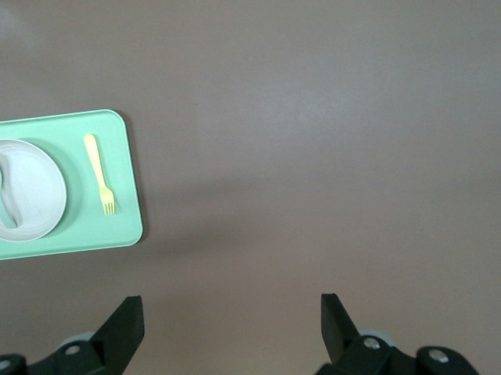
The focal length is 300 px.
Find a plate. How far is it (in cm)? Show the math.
Position in the image: (31, 191)
Endpoints: (33, 145), (33, 239)
Apparent span = 239 - 145 = 94 px
Real span ~ 18.4 cm
Distance = focal length * real span / apparent span = 300 * 18.4 / 94 = 58.7 cm
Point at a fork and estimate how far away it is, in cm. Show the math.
Position in the image: (100, 173)
Endpoints: (88, 134), (111, 214)
Apparent span = sqrt((111 - 88)**2 + (214 - 134)**2) = 83 px
Real span ~ 15.9 cm
Distance = focal length * real span / apparent span = 300 * 15.9 / 83 = 57.5 cm
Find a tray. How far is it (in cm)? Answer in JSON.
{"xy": [126, 212], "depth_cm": 59.3}
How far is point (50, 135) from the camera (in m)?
0.572
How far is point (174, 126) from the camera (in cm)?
57.2
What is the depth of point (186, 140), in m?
0.576
